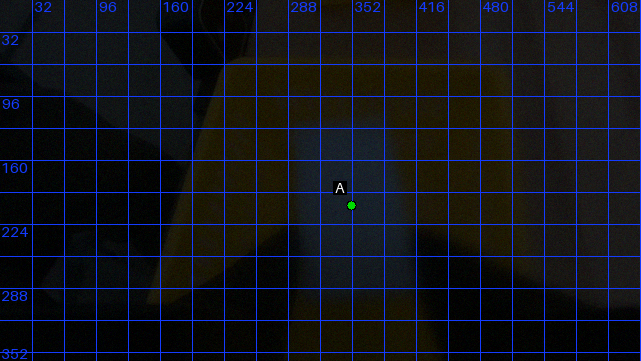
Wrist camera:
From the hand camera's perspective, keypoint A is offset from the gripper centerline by 0.6in up.
